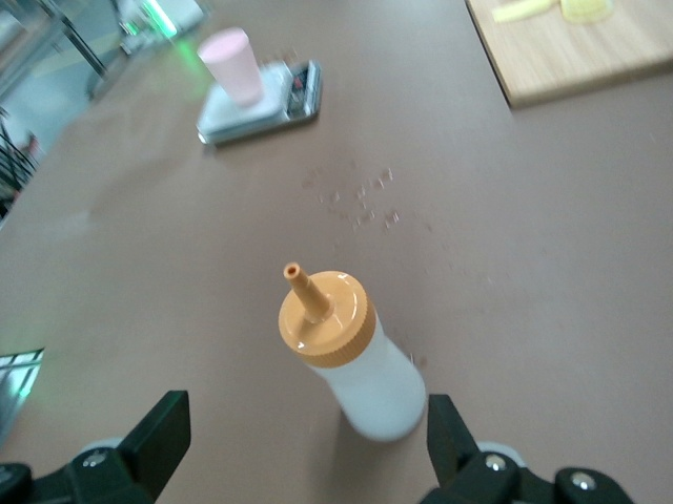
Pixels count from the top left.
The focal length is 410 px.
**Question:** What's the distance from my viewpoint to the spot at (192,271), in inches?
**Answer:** I'd estimate 20.1 in.

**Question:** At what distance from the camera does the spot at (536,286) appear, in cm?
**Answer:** 36.1 cm, roughly.

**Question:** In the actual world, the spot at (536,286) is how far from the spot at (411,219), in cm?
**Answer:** Straight line: 14.7 cm.

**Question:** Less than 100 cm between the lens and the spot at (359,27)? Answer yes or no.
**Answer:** yes

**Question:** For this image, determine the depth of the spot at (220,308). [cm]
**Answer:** Depth: 46.1 cm.

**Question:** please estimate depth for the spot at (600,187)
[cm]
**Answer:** Estimated at 40.0 cm.

